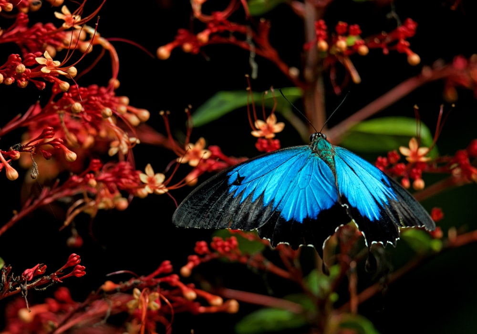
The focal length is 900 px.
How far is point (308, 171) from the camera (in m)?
0.344
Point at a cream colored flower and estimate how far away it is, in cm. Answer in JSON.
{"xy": [415, 152], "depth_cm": 35.6}
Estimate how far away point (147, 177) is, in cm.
34.1
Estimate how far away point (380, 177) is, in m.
0.340
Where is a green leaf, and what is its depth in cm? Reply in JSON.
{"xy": [239, 101], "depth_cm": 38.7}
